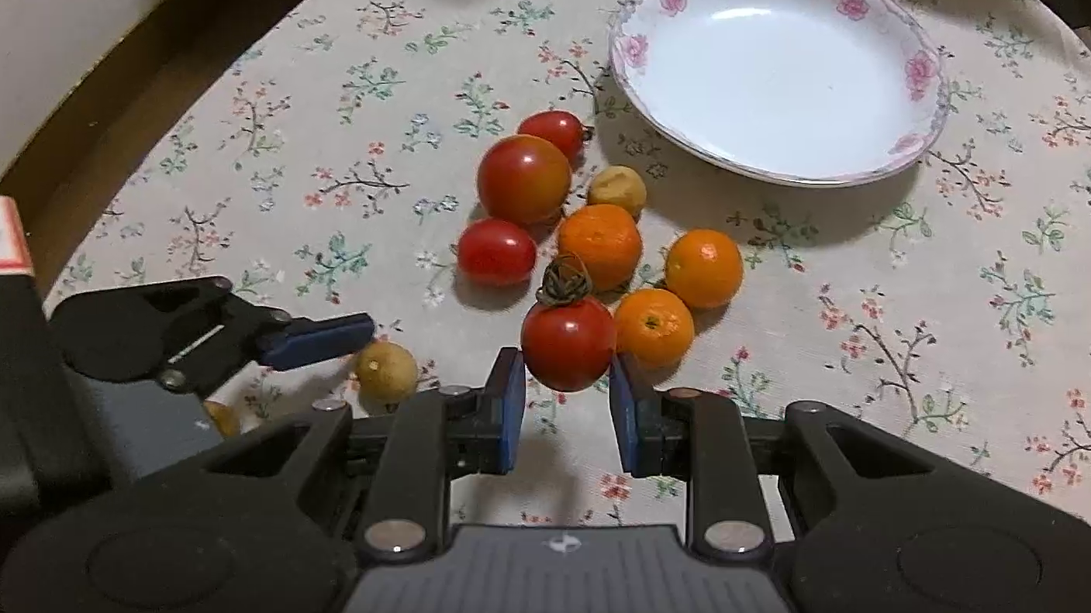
Which object, the plate at (784, 71) or the cherry tomato at (495, 253), has more distance to the camera?

the plate

Width of the cherry tomato at (495, 253) greater than 4.4 centimetres? Answer yes or no.

no

What distance separates the small red tomato at (560, 127) from the camera? Write numbers in words.

twenty-seven centimetres

